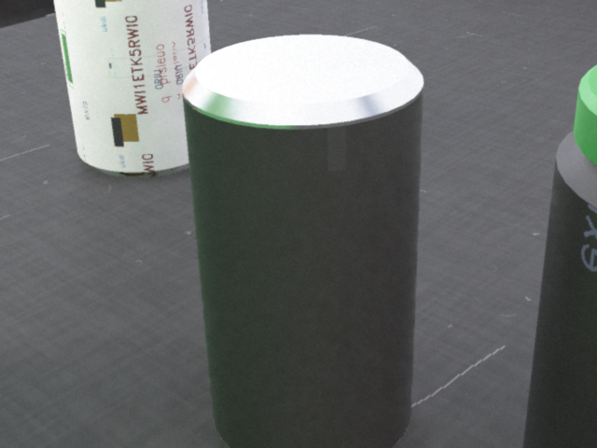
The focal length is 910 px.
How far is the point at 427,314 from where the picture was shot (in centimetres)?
35.7

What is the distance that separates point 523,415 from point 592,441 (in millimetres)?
80

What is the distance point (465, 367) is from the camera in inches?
12.87

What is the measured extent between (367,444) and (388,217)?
0.076 m

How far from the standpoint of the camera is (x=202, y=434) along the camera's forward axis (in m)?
0.299

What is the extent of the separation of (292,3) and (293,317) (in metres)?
0.571

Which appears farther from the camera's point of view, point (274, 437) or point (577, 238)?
point (274, 437)

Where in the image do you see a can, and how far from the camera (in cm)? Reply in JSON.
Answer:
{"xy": [307, 238], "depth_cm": 23.6}

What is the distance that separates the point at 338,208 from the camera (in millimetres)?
233

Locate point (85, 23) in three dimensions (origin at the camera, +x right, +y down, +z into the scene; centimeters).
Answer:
(-10.2, -9.6, 43.6)

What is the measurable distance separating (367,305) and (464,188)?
21.7 centimetres

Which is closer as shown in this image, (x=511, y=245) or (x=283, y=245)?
(x=283, y=245)

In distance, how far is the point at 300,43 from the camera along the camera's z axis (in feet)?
0.875

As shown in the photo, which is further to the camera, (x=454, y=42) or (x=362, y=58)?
(x=454, y=42)

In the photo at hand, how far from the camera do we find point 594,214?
203 mm

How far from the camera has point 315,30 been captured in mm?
705

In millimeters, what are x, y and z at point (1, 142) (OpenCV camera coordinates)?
(-171, -47, 525)

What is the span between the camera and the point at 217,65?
0.251 m
